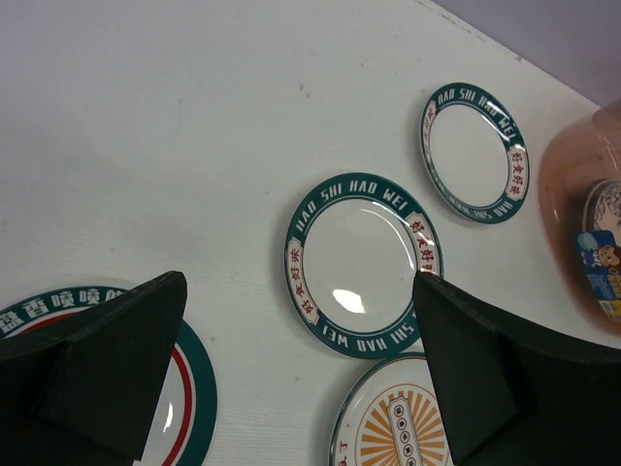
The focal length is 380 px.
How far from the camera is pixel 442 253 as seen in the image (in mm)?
473

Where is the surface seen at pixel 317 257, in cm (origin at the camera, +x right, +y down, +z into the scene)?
(0.5, 2.1, 39.5)

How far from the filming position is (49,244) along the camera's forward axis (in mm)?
304

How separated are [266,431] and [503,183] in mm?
447

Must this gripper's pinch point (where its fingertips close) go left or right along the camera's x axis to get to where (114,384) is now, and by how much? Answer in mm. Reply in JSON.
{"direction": "left", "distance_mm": 45}

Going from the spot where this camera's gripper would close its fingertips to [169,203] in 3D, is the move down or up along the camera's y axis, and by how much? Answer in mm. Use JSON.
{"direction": "up", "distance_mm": 48}

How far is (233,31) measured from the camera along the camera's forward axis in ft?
1.343

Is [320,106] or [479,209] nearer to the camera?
[320,106]

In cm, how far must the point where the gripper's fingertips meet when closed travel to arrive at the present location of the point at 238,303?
22.3

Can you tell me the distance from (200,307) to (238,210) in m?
0.099

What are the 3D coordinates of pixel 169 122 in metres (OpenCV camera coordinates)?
(-0.138, -0.110, 0.361)

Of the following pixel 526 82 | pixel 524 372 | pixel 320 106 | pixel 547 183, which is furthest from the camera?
pixel 526 82

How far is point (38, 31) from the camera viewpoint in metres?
0.330

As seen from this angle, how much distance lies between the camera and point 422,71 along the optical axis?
519 millimetres

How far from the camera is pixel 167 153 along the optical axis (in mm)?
354

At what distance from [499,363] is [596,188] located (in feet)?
1.764

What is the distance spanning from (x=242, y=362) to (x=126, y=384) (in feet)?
0.848

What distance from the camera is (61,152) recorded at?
319 millimetres

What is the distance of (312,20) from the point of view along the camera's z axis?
0.457 meters

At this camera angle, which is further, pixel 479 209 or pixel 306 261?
pixel 479 209

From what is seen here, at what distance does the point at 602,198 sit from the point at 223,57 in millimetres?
497

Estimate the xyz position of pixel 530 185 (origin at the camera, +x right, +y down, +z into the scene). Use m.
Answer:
(0.328, -0.078, 0.567)

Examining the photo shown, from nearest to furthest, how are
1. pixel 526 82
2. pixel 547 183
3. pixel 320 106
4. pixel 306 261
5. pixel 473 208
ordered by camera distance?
pixel 306 261
pixel 320 106
pixel 473 208
pixel 547 183
pixel 526 82

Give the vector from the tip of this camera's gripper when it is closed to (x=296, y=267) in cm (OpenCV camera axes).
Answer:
(-1.1, 1.3, 22.6)

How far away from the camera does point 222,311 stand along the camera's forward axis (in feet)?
1.150

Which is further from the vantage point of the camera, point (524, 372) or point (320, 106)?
point (320, 106)

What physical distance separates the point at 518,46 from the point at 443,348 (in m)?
0.664
